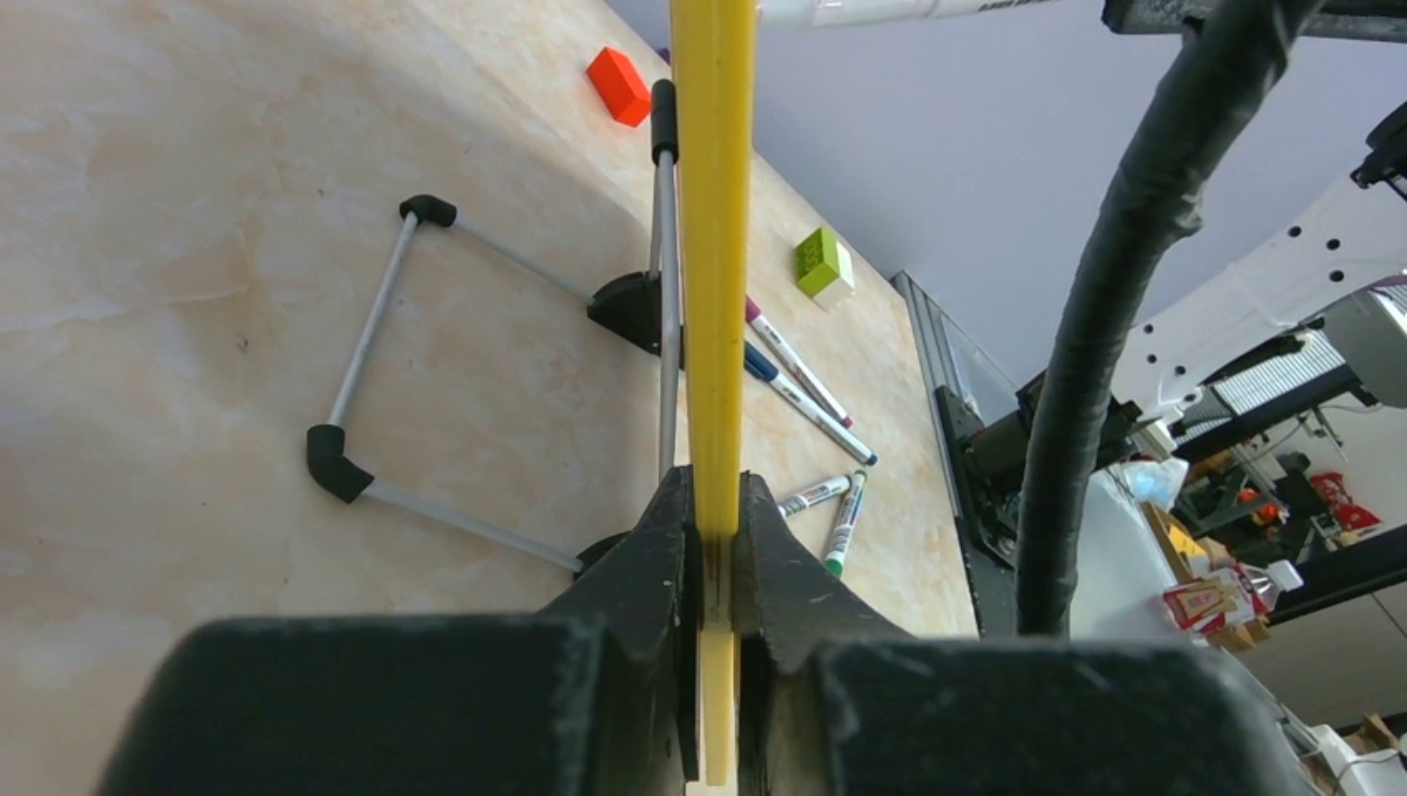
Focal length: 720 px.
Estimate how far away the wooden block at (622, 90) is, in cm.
51.6
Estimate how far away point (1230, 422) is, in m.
4.273
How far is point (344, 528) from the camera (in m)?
0.217
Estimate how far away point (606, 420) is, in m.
0.332
